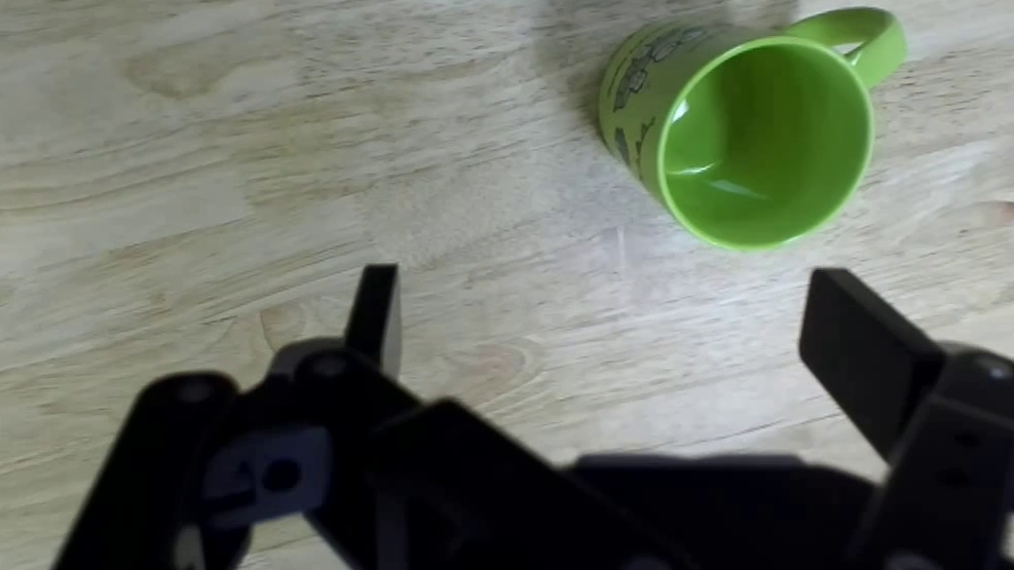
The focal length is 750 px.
Q1. Suppose you stand behind the camera facing the same way. Which shoulder, left or right, is the green mug closer to?
A1. right

Q2. After a horizontal flip (left swapped with right), which half of the image would the green mug be in, right or left?
A2. left

Q3. Is the handle more or less of a hazard to an arm working on the left side of the view than to one on the right?
A3. less

